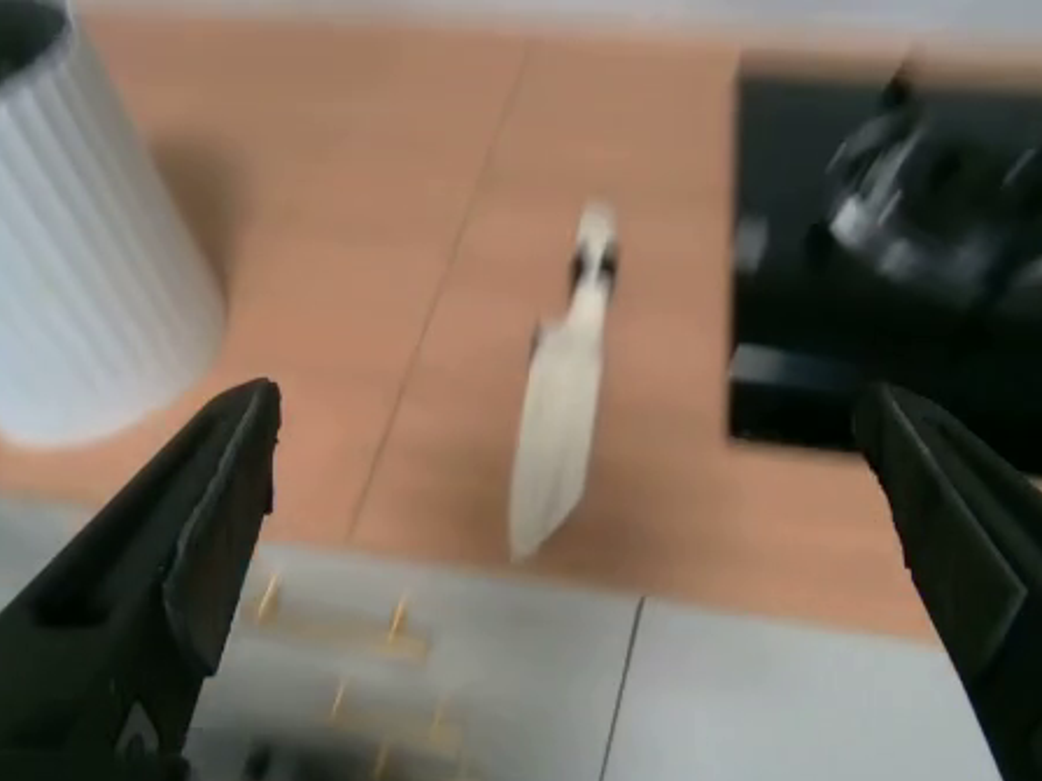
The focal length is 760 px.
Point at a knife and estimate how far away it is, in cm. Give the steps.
Pixel: (558, 418)
Edge pixels: (530, 377), (597, 389)
Size in pixels = sqrt((597 - 530)^2 + (389 - 377)^2) = 68 px
Actual size ≈ 4.0 cm
Distance from the camera = focal length * actual size / size in pixels = 760 * 4.0 / 68 = 44.7 cm
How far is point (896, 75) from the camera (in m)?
0.613
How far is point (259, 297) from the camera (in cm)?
51.1
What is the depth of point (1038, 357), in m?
0.456
